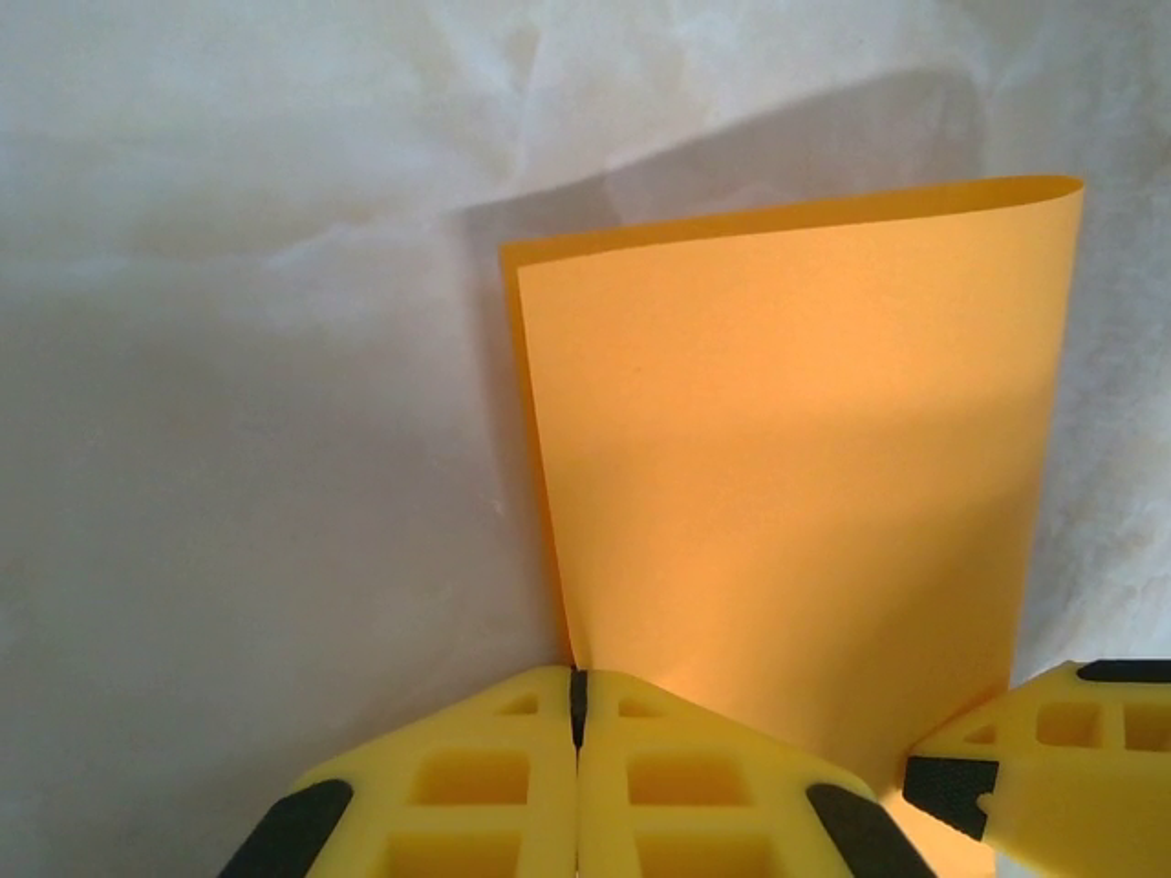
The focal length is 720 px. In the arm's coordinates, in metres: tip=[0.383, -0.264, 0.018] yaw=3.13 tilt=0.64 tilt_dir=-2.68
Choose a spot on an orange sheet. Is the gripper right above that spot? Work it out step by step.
Orange sheet: at (791, 403)
Where the gripper would land: (567, 697)
Gap right in the image ≈ 0.031 m
Gap up in the image ≈ 0.038 m
Image right, in the arm's axes = (cos(yaw), sin(yaw)) = (cos(3.13), sin(3.13)) = (-1.000, 0.012)
Image up, in the arm's axes = (-sin(yaw), cos(yaw)) = (-0.012, -1.000)
Move = gap right × image right + gap up × image up = 0.031 × (-1.000, 0.012) + 0.038 × (-0.012, -1.000) = (-0.031, -0.038) m
New position = tip + move = (0.383, -0.264) + (-0.031, -0.038) = (0.352, -0.302) m
Distance to move = √((-0.031)² + (-0.038)²) = 0.049 m
Lined up (within 0.02 m)? 0.049 ≥ 0.02, so no
